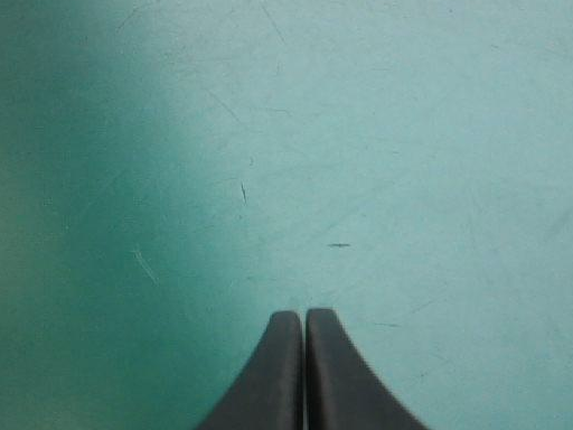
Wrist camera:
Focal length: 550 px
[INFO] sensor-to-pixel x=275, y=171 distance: 26 cm
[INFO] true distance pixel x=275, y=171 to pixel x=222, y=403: 18 cm
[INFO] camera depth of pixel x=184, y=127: 27 cm
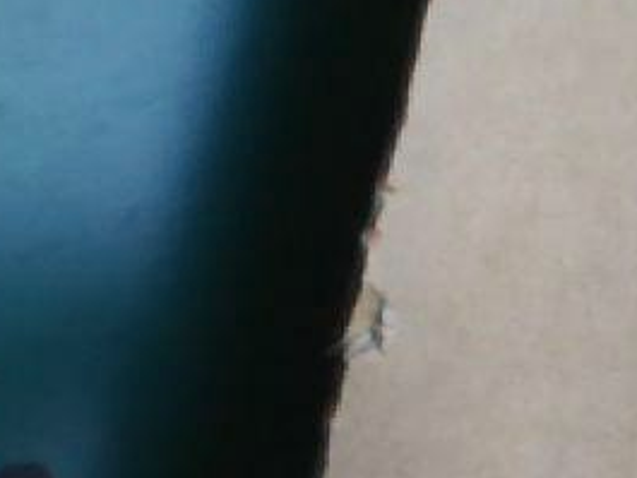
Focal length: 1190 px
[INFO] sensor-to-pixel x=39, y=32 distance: 15 cm
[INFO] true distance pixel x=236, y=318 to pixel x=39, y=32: 5 cm
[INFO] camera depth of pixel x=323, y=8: 16 cm
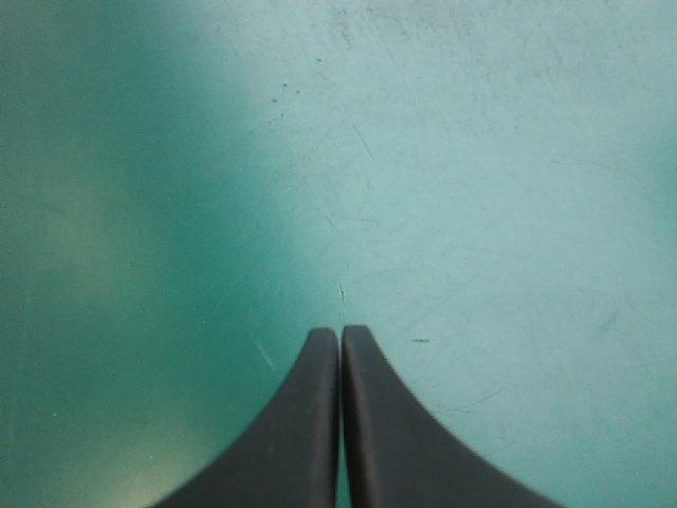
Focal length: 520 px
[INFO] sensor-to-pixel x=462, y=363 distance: 28 cm
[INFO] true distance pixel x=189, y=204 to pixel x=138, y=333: 8 cm
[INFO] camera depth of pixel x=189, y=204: 33 cm
